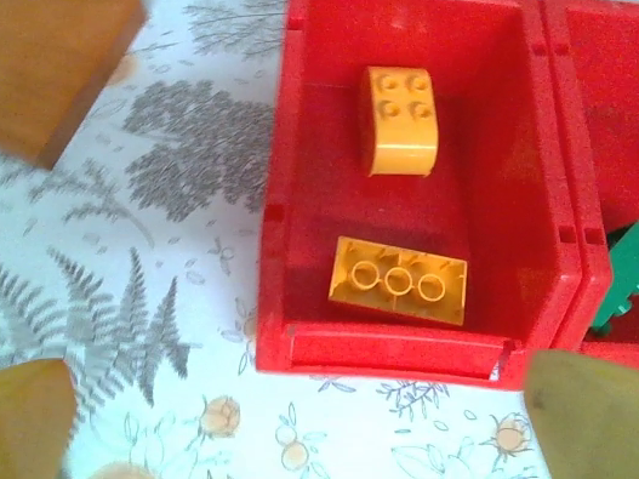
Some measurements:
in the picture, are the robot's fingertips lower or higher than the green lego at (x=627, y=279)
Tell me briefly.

In the picture, the robot's fingertips appear lower than the green lego at (x=627, y=279).

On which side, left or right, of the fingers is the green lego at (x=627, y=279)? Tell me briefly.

Right!

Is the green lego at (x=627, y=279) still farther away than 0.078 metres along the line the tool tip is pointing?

Yep

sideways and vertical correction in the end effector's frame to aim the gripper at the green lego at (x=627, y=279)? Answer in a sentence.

It's 0.158 metres to the right and 0.056 metres down in the gripper's frame.

